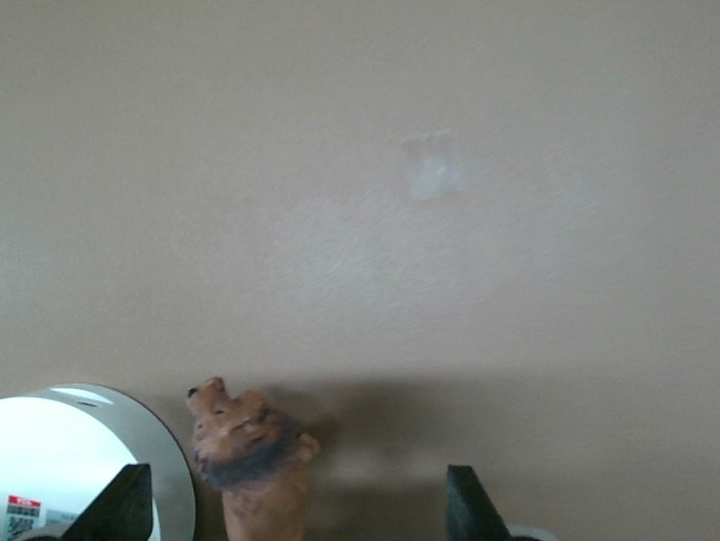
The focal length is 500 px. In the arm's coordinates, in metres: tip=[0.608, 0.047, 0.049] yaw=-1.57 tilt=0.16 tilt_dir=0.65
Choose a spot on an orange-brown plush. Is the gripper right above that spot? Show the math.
Orange-brown plush: at (252, 452)
Going straight down, the gripper lands at: (309, 457)
Offset right in the image ≈ -0.016 m
Offset up in the image ≈ 0.008 m
Image right, in the arm's axes = (cos(yaw), sin(yaw)) = (cos(-1.57), sin(-1.57)) = (0.001, -1.000)
Image up, in the arm's axes = (-sin(yaw), cos(yaw)) = (1.000, 0.001)
Move = offset right · image right + offset up · image up = -0.016 · (0.001, -1.000) + 0.008 · (1.000, 0.001) = (0.008, 0.016) m
Target = tip + move = (0.608, 0.047) + (0.008, 0.016) = (0.616, 0.063) m
Length of the move = √(0.008² + 0.016²) = 0.018 m
Lined up (within 0.02 m)? 0.018 < 0.02, so yes
